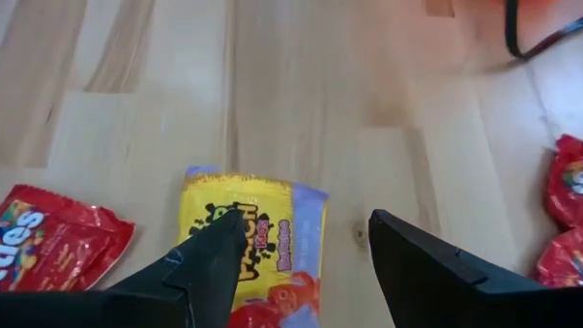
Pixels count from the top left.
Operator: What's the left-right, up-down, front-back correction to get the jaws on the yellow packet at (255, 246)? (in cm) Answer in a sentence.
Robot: Relative to the jaws and in their own frame, the yellow packet at (255, 246) is 2.4 centimetres left, 3.3 centimetres down and 3.7 centimetres forward.
